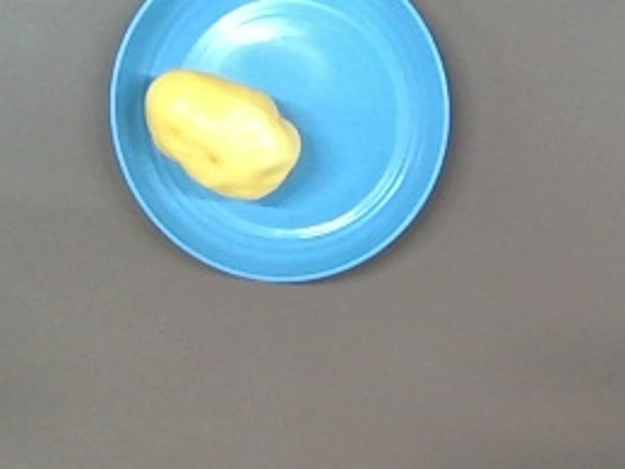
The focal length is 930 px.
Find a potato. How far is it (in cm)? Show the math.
Pixel: (224, 135)
Opposite edges: (147, 96), (291, 168)
Size in the image = sqrt((291 - 147)^2 + (168 - 96)^2) = 161 px
Physical size: about 9.0 cm
Depth = focal length * physical size / size in the image = 930 * 9.0 / 161 = 52.0 cm
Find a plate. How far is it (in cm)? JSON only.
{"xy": [373, 176], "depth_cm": 56.7}
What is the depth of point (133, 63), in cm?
54.2
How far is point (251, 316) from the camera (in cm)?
59.5
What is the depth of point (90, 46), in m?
0.561
